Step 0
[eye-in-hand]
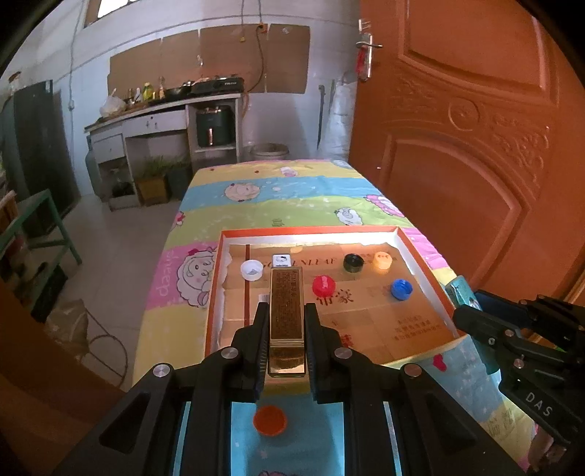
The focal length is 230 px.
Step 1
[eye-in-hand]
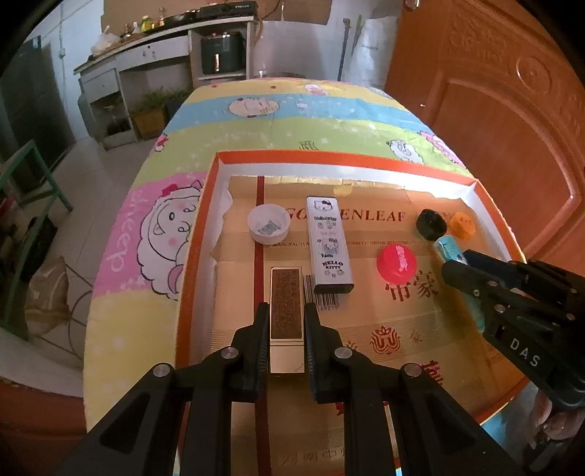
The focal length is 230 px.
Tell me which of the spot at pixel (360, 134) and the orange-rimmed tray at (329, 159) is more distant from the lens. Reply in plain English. The spot at pixel (360, 134) is further.
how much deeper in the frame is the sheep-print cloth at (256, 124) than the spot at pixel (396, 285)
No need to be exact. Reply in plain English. 5 in behind.
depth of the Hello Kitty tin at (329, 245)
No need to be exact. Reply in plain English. Roughly 6 in.
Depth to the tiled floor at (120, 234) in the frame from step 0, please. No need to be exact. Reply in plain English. 49 in, roughly.
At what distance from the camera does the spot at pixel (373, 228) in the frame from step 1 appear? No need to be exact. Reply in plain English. 7 in, roughly.
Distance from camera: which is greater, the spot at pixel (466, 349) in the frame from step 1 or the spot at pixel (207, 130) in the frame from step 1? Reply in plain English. It would be the spot at pixel (207, 130) in the frame from step 1.
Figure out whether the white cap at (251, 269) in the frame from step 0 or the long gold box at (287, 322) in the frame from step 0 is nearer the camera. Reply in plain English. The long gold box, I think.
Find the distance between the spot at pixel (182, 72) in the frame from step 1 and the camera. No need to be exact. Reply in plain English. Roughly 41 in.
